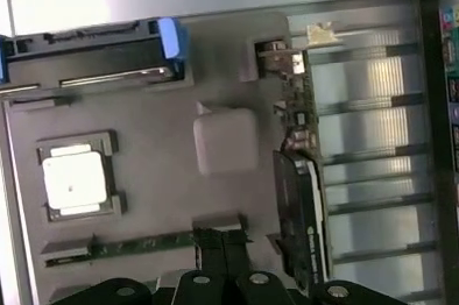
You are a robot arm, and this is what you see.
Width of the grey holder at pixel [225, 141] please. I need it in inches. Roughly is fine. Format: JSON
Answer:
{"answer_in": 1}
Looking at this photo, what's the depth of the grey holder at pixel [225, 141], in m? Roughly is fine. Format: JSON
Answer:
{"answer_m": 0.21}
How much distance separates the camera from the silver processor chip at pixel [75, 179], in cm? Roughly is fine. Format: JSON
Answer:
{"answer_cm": 33}
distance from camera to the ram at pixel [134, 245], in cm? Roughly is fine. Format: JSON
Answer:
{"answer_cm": 34}
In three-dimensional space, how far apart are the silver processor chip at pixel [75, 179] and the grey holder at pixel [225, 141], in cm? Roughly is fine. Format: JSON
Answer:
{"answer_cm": 16}
